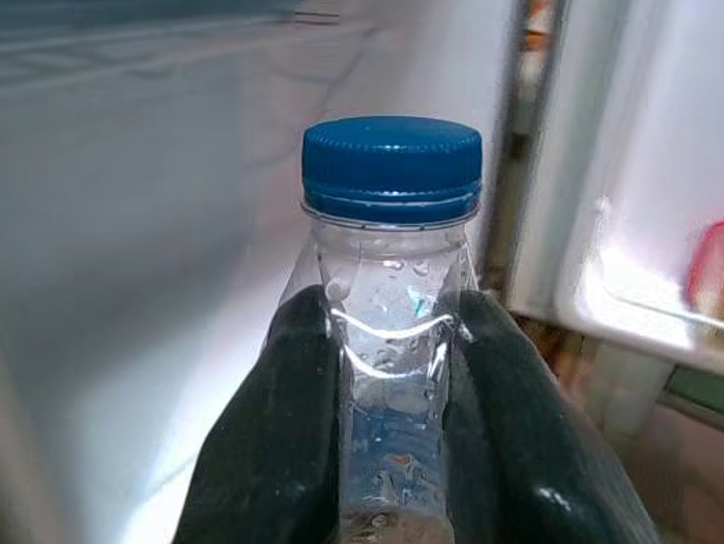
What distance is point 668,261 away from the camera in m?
0.394

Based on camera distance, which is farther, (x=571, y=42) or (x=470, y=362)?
(x=571, y=42)

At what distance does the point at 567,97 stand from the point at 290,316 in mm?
344

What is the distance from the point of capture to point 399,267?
0.283ft

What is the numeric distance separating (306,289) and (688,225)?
0.375m

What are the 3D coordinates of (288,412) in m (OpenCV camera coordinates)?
(-0.009, 0.016, 0.066)

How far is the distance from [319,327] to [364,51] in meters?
0.407

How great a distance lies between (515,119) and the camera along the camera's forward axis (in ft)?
1.355

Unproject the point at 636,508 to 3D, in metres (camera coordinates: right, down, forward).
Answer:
(0.029, 0.025, 0.060)

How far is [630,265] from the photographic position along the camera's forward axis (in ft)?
1.336

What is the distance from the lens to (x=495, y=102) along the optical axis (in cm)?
41.1

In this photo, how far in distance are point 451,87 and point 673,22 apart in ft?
0.479

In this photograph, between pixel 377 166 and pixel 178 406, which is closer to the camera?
pixel 377 166

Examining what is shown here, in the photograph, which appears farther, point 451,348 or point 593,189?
point 593,189

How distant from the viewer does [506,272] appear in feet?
1.461

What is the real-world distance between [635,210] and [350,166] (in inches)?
14.72

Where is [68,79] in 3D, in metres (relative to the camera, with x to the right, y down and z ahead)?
(-0.178, -0.116, 0.331)

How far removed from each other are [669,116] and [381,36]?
0.693 feet

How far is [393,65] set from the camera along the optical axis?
0.437 meters

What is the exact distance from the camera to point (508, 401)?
67 mm

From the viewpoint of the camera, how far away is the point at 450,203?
8.3 centimetres
